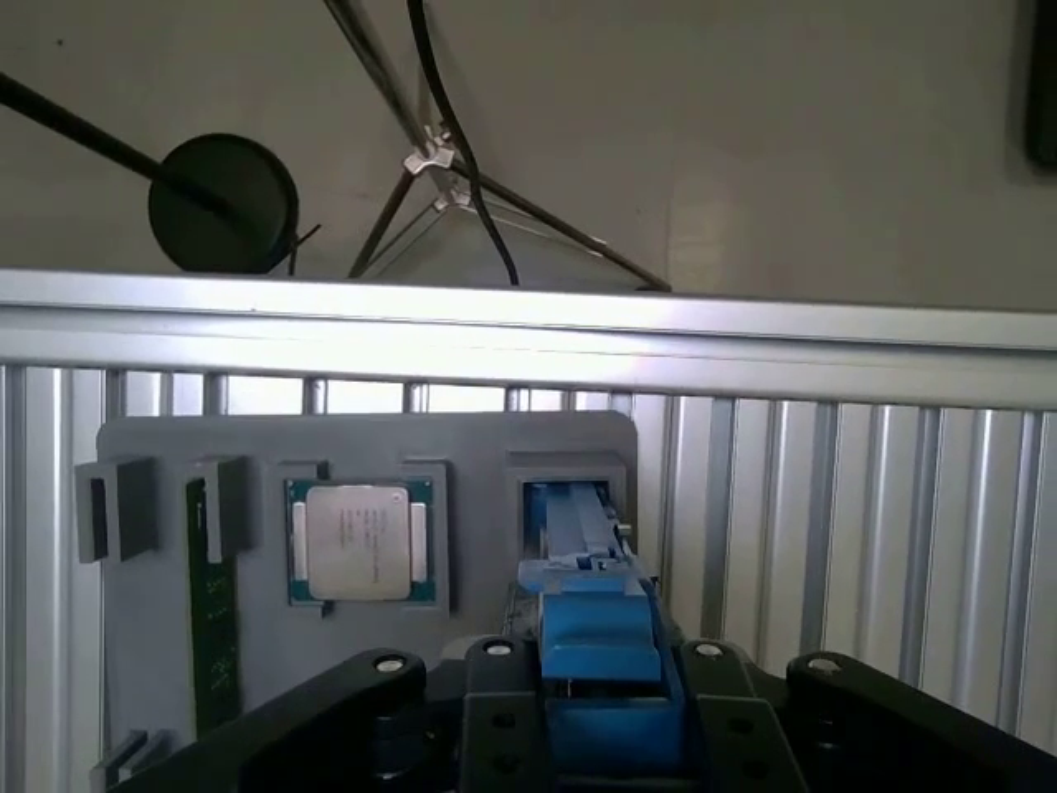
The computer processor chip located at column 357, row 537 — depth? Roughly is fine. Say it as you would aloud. twenty-three centimetres
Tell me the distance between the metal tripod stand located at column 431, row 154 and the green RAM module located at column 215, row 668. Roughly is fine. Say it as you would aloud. fifty-nine centimetres
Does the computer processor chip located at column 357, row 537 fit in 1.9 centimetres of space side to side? no
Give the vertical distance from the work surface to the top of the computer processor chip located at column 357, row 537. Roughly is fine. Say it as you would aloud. two centimetres
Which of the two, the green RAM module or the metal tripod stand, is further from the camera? the metal tripod stand
